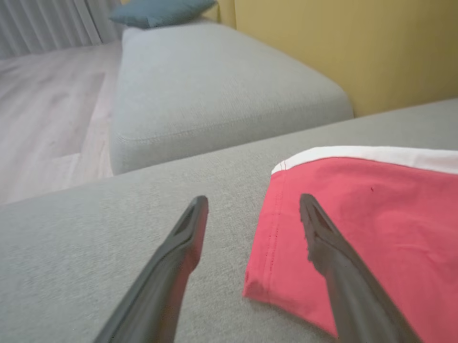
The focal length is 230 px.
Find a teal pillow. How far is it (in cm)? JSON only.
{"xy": [142, 13], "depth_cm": 120.6}
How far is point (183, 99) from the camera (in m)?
0.487
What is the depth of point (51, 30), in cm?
254.5
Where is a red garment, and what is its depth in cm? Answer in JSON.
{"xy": [450, 234], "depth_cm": 16.6}
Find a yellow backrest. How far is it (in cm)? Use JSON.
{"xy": [401, 49], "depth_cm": 46.6}
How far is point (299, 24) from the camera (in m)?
0.731
